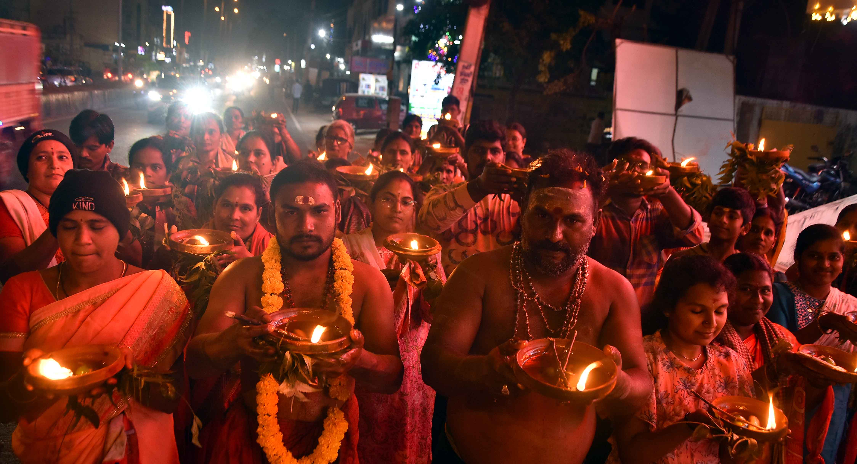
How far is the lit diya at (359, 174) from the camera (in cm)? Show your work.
Edge pixels: (336, 171), (378, 174)
Physical span ≈ 38.0 cm
Span in the image = √((378 - 336)² + (174 - 171)²) = 42 px
Focal length ≈ 510 px
Depth = focal length · physical span / span in the image = 510 · 38.0 / 42 = 461.4 cm
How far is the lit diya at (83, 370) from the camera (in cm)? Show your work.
Edge pixels: (24, 378), (124, 363)
Physical span ≈ 37.0 cm
Span in the image = √((124 - 24)² + (378 - 363)²) = 101 px
Depth = focal length · physical span / span in the image = 510 · 37.0 / 101 = 186.8 cm
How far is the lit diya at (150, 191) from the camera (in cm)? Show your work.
Edge pixels: (138, 173), (171, 191)
Physical span ≈ 28.2 cm
Span in the image = √((171 - 138)² + (191 - 173)²) = 38 px
Depth = focal length · physical span / span in the image = 510 · 28.2 / 38 = 378.5 cm
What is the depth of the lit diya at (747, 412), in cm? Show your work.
Edge pixels: (712, 403), (788, 430)
Physical span ≈ 36.0 cm
Span in the image = √((788 - 712)² + (430 - 403)²) = 81 px
Depth = focal length · physical span / span in the image = 510 · 36.0 / 81 = 226.7 cm
